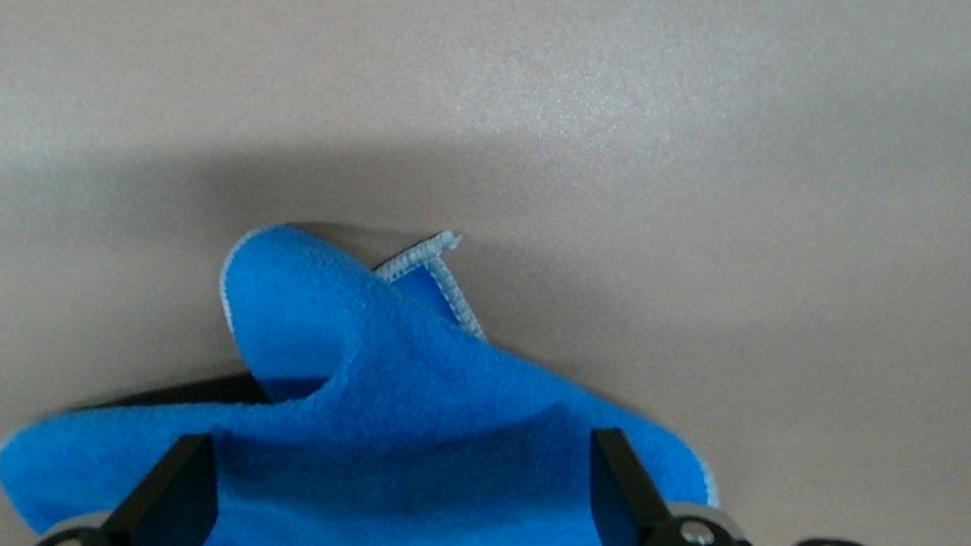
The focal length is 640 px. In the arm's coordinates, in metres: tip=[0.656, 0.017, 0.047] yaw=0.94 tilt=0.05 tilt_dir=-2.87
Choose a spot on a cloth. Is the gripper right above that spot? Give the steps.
Cloth: at (427, 469)
Where the gripper would land: (409, 421)
Offset right in the picture ≈ 0.004 m
Offset up in the picture ≈ -0.016 m
Picture right, in the arm's axes = (cos(yaw), sin(yaw)) = (cos(0.94), sin(0.94)) = (0.590, 0.808)
Picture up, in the arm's axes = (-sin(yaw), cos(yaw)) = (-0.808, 0.590)
Move = offset right * picture right + offset up * picture up = 0.004 * (0.590, 0.808) + (-0.016) * (-0.808, 0.590) = (0.015, -0.006) m
Goal = tip + move = (0.656, 0.017) + (0.015, -0.006) = (0.671, 0.011) m
Distance to move = sqrt(0.015^2 + (-0.006)^2) = 0.016 m
Lined up (within 0.02 m)? 0.016 < 0.02, so yes
